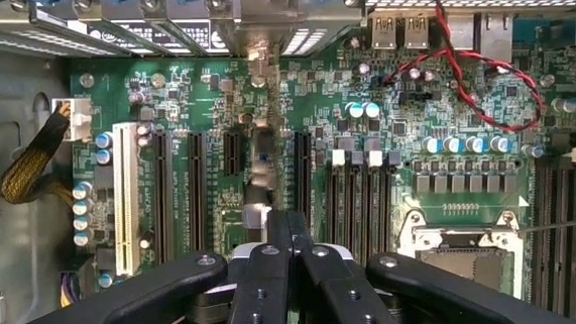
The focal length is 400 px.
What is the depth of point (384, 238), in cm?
23.3
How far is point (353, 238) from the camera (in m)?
0.233
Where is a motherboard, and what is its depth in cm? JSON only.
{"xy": [387, 166], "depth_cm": 22.0}
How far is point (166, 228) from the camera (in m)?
0.231
